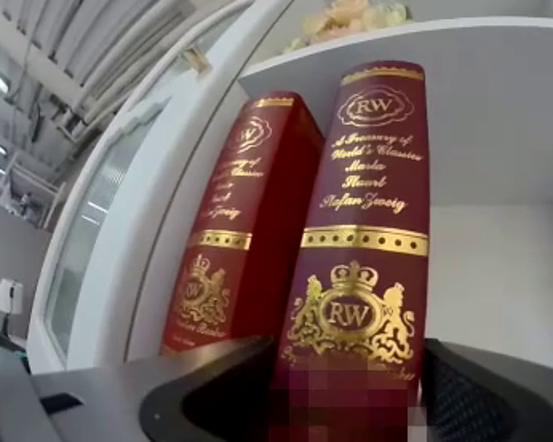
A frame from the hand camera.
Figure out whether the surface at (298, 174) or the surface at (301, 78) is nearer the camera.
the surface at (298, 174)
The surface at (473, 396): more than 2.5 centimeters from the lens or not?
yes
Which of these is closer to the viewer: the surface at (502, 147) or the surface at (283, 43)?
the surface at (502, 147)
